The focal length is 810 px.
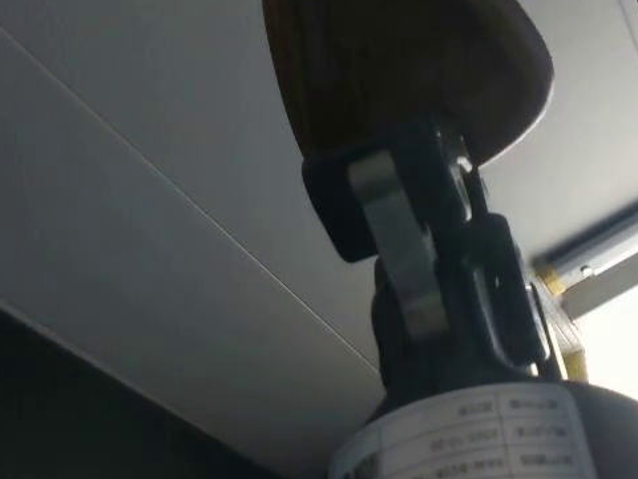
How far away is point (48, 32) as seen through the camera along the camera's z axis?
116.0 cm

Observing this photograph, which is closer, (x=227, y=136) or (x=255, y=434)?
(x=227, y=136)

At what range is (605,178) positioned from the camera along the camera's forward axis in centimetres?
171.0

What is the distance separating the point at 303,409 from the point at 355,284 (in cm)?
50.3

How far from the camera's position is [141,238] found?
4.893ft

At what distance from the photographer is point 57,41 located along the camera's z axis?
117.3 centimetres

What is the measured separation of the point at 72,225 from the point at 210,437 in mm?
885

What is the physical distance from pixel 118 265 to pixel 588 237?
1039 mm

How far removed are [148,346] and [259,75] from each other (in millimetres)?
729

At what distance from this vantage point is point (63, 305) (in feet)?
5.217

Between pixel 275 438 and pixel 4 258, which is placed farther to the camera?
pixel 275 438

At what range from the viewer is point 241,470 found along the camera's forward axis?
2.204 metres

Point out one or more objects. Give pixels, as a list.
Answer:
- cup (400, 37)

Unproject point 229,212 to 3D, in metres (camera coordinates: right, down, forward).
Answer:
(-0.163, -0.050, 1.476)

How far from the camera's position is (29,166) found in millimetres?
1330

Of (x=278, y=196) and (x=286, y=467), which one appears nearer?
(x=278, y=196)

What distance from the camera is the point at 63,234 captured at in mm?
1452

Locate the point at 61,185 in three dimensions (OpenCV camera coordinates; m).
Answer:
(-0.429, -0.089, 1.369)
